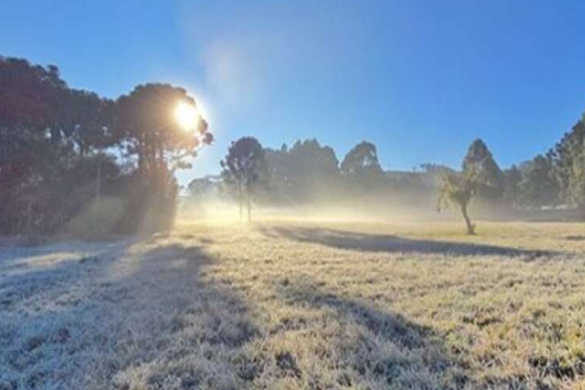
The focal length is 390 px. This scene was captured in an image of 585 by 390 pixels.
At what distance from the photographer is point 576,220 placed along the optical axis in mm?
31153

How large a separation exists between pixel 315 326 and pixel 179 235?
2019 cm

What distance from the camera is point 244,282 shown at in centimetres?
745

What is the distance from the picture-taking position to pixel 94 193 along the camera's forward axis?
2528 centimetres

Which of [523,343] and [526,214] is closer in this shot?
[523,343]

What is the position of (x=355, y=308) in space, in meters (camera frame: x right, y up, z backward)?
(0.87, -1.54, -5.02)

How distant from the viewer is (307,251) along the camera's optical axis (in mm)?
13428

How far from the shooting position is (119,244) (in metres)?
19.1

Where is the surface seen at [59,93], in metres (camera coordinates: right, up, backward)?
(-13.78, 5.93, -27.04)

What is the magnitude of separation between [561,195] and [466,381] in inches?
2240

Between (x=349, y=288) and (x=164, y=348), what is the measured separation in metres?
3.37

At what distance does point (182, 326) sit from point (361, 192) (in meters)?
68.0

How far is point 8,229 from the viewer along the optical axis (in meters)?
22.0

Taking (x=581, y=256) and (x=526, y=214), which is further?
(x=526, y=214)

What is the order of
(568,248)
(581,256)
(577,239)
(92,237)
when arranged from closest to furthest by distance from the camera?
(581,256) → (568,248) → (577,239) → (92,237)

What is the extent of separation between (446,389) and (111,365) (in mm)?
2815

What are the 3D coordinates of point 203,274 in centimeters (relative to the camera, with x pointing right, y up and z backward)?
(-182, -176, -860)

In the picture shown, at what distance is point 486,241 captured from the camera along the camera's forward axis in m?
14.8

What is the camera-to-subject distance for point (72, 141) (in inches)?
1083

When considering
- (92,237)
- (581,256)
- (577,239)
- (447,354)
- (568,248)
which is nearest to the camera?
(447,354)

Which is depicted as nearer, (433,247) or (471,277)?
(471,277)

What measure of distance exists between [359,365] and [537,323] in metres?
2.22

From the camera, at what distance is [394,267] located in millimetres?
8506
